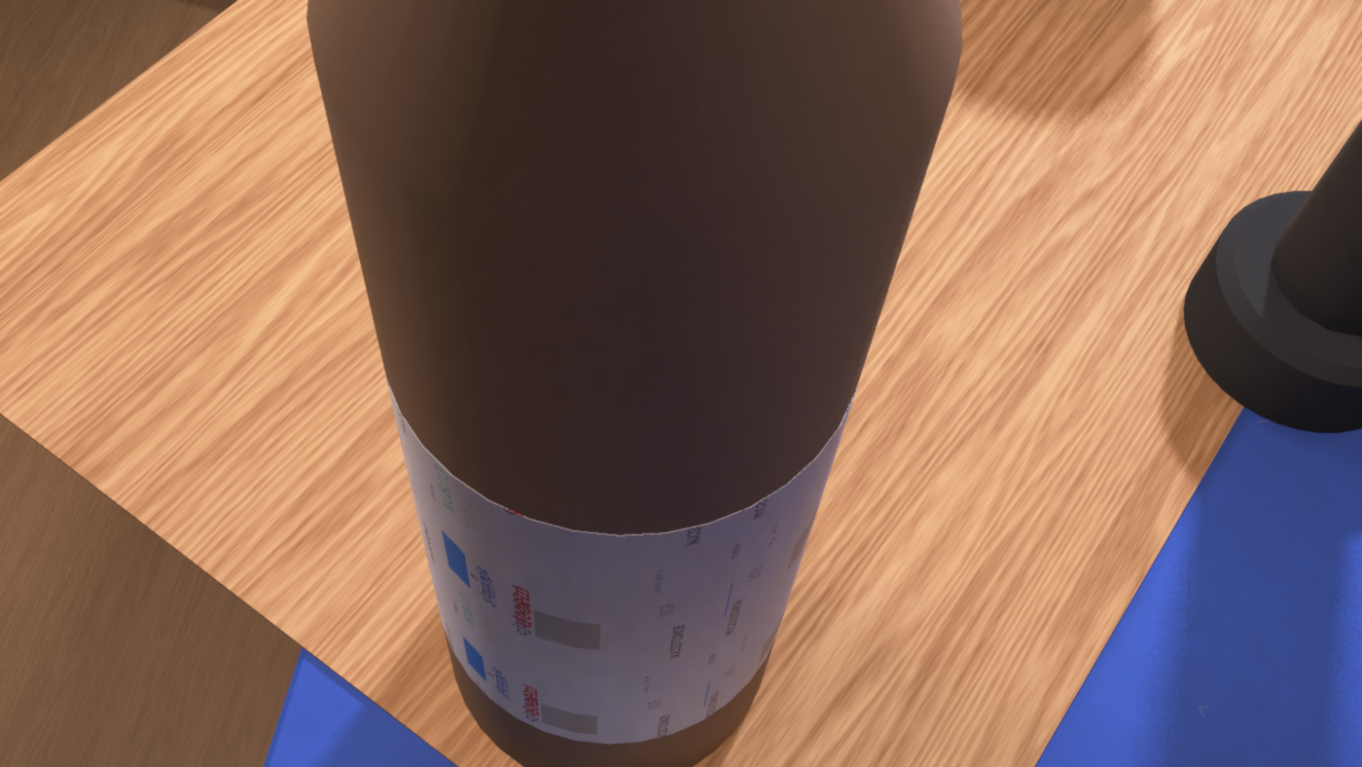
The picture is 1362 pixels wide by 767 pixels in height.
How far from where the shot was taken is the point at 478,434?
215 millimetres

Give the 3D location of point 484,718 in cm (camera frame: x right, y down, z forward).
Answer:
(-5.0, 8.5, 35.6)

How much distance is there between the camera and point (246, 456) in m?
0.408

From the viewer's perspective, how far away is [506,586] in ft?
0.862

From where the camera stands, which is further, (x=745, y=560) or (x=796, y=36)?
(x=745, y=560)

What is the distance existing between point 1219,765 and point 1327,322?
5.23 inches

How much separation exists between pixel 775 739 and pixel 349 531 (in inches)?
5.23

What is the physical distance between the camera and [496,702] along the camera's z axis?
0.332 meters

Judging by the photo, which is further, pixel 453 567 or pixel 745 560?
pixel 453 567

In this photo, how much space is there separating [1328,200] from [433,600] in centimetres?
27.4

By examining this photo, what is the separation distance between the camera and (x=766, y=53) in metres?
0.156

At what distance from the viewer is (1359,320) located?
1.329 feet

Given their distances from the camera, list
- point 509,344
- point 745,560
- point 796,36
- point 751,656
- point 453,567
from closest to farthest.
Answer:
point 796,36 < point 509,344 < point 745,560 < point 453,567 < point 751,656

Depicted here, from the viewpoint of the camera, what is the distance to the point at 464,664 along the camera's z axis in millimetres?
332

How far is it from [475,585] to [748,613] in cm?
5.6

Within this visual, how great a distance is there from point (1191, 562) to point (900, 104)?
0.282 m

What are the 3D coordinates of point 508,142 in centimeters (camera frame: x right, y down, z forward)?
(-2.0, -2.8, 16.1)

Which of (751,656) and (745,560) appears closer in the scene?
(745,560)

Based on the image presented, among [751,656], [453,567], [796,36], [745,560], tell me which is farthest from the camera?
[751,656]

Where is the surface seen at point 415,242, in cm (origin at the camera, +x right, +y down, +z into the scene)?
(-3.4, -1.8, 18.0)

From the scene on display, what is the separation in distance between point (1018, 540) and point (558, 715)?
6.25 inches

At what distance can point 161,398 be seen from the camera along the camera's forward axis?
41.6 centimetres

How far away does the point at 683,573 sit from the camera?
24.9 cm
